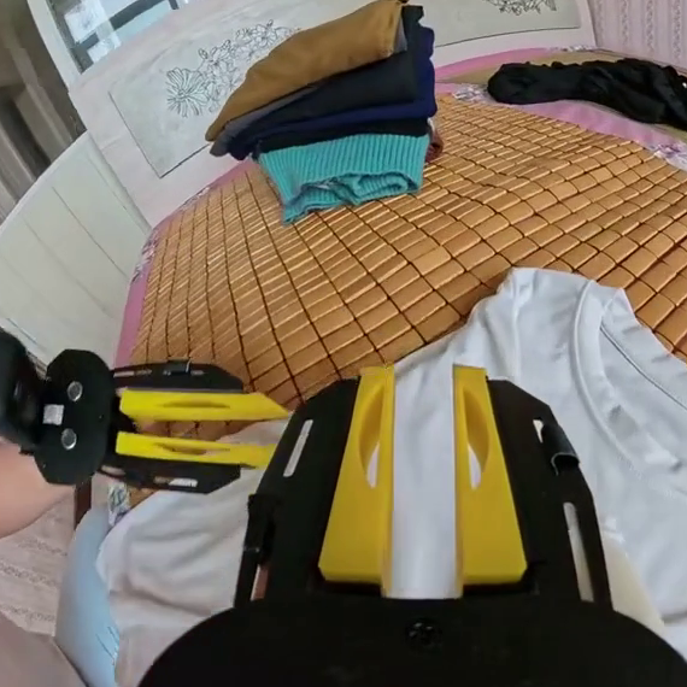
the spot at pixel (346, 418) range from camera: 92 mm
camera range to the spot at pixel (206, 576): 215 mm
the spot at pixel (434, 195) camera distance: 389 mm
